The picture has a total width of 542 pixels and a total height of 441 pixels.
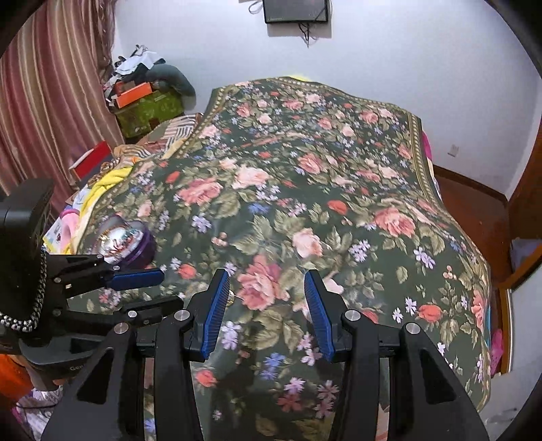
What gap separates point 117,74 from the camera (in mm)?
1023

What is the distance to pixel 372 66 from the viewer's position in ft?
2.998

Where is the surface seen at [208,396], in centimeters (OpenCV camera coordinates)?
(-5.0, 15.2, 13.4)

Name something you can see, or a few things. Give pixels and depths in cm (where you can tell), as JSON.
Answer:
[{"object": "pale wall", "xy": [406, 51]}, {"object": "dark green bedspread", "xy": [305, 189], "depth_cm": 28.3}, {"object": "dark framed panel", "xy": [296, 10]}]

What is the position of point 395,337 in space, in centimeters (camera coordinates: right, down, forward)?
(5.3, 4.5, 6.2)

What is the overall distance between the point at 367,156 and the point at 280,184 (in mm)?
356

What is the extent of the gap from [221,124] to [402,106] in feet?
4.162

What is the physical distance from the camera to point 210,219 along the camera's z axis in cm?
24.7

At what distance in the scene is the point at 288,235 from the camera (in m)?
0.221

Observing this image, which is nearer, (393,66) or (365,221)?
(365,221)

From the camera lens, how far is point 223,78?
1.314m

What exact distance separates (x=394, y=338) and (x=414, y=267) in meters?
0.129

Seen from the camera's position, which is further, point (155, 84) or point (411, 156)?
point (155, 84)

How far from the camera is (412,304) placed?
0.131 meters

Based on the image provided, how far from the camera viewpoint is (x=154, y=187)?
331mm

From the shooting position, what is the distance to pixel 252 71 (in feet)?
4.023

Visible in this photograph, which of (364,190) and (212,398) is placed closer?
(212,398)

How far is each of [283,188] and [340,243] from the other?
0.110 metres
